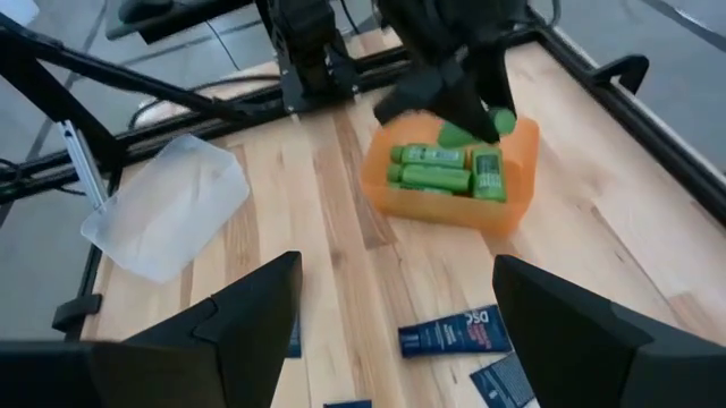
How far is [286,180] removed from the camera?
0.533 metres

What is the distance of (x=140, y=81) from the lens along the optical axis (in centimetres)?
52.8

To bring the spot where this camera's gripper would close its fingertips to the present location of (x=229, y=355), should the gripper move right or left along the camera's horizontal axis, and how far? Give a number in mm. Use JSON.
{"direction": "left", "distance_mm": 33}

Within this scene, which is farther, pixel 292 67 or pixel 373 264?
pixel 292 67

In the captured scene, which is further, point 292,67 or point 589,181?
point 292,67

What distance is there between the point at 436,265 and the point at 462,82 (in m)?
0.206

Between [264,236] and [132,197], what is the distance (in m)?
0.196

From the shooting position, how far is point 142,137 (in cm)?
64.0

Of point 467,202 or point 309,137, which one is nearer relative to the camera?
point 467,202

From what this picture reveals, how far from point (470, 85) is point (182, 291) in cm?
40.6

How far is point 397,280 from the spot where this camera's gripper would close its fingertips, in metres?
0.308

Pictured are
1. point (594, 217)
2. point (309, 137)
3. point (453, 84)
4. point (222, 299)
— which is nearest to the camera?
point (222, 299)

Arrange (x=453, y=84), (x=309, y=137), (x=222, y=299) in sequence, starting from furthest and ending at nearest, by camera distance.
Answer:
(x=309, y=137) > (x=453, y=84) > (x=222, y=299)

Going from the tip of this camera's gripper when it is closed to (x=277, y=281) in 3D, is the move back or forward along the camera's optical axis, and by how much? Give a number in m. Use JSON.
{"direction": "back", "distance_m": 0.024}

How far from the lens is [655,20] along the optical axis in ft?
6.325

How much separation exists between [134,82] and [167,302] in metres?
0.319

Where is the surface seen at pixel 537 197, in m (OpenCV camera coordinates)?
(0.207, -0.009, 0.435)

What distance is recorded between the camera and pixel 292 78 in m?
0.628

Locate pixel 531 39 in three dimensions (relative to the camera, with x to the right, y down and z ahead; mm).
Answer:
(280, -276, 605)

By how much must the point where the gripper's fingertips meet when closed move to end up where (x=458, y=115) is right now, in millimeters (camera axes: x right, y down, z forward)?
(72, -96, 206)

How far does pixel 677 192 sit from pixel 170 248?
59.0 cm

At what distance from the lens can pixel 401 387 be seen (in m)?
0.345

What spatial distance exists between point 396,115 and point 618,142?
1.128ft

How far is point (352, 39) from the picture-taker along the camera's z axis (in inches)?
27.98

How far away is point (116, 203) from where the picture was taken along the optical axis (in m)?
0.487

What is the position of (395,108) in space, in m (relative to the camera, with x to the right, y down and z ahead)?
(0.024, -0.073, 0.278)

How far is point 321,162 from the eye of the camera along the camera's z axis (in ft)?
1.773
